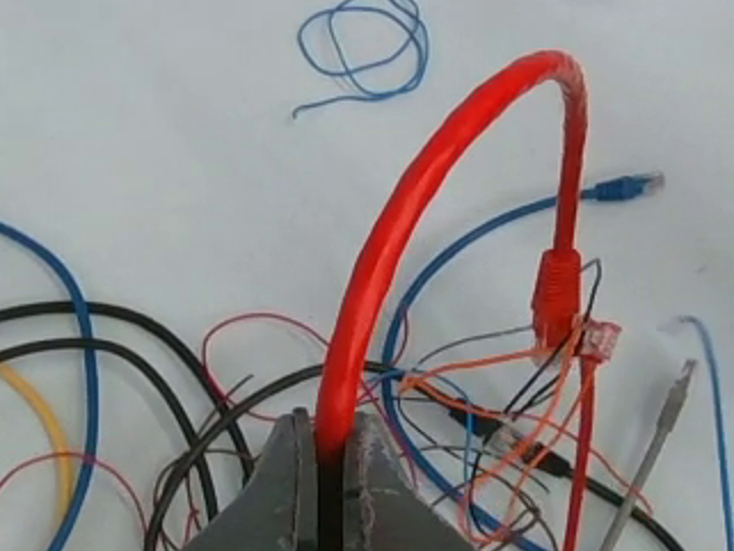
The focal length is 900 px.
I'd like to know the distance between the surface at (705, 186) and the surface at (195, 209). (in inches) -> around 12.5 in
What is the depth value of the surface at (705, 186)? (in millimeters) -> around 570 mm
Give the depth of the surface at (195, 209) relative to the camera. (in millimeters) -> around 523 mm
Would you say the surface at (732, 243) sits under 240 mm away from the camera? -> no
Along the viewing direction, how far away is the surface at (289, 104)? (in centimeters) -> around 56.0 cm
